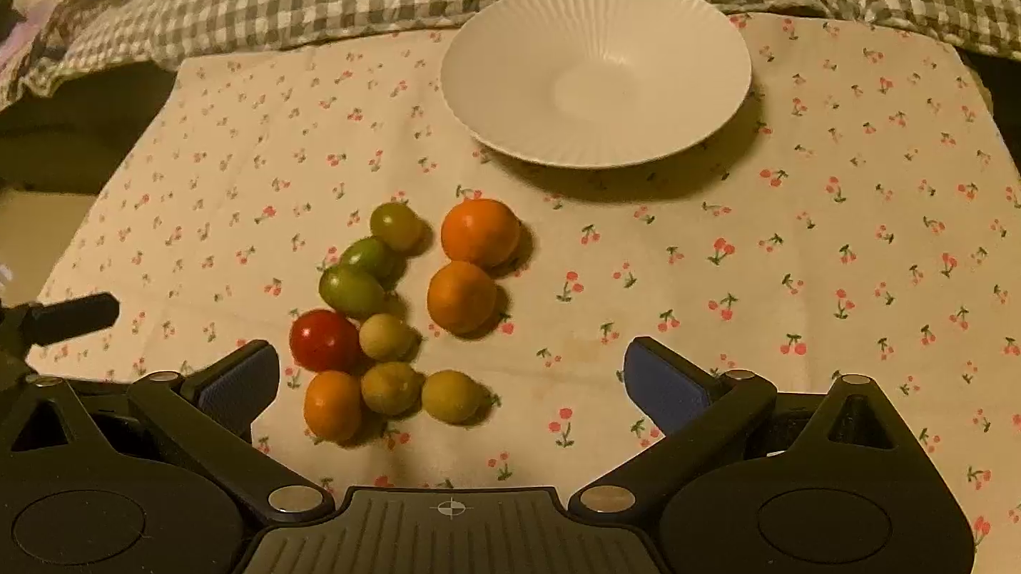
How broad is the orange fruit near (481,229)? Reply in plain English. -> I'd estimate 4.2 cm.
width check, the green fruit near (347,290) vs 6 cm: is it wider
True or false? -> false
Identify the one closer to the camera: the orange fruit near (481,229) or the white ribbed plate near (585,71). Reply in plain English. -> That's the orange fruit.
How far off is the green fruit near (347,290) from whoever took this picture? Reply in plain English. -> Depth: 26.9 cm.
